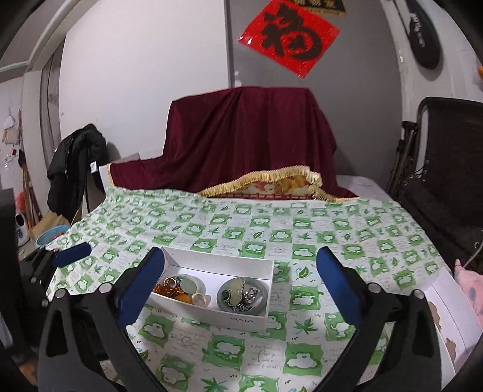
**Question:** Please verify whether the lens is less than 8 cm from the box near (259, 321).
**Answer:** No

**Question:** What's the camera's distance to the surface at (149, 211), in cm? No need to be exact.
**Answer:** Roughly 48 cm.

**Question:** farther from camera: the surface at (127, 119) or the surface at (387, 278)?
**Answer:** That would be the surface at (127, 119).

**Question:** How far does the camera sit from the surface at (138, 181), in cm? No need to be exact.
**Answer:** 54 cm from the camera.

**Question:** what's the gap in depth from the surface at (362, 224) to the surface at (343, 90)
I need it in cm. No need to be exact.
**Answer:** Looks like 22 cm.

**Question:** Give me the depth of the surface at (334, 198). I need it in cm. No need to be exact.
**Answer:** Its depth is about 48 cm.

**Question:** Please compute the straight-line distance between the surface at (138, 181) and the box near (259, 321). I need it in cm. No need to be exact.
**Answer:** About 54 cm, straight-line.

